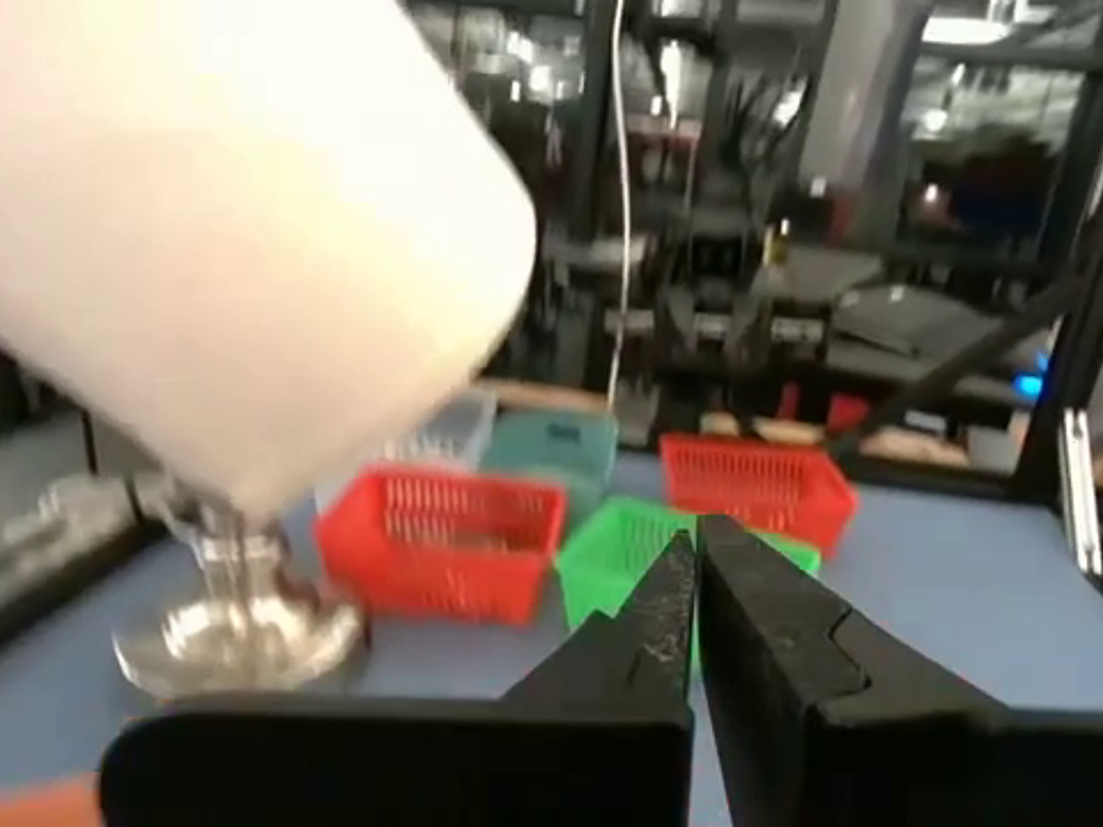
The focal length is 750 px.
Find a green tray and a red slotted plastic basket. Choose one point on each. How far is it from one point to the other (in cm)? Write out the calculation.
Green tray: at (610, 552), depth ≈ 50.0 cm
Red slotted plastic basket: at (472, 575), depth ≈ 46.5 cm
Gap across the image ≈ 8.7 cm
Depth gap = 50.0 − 46.5 = 3.5 cm
Total distance = √(gap across the image² + depth gap²) = √(8.7² + 3.5²) = 9.4 cm
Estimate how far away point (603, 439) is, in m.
0.69
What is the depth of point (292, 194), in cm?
23.6
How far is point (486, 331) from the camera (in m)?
0.28
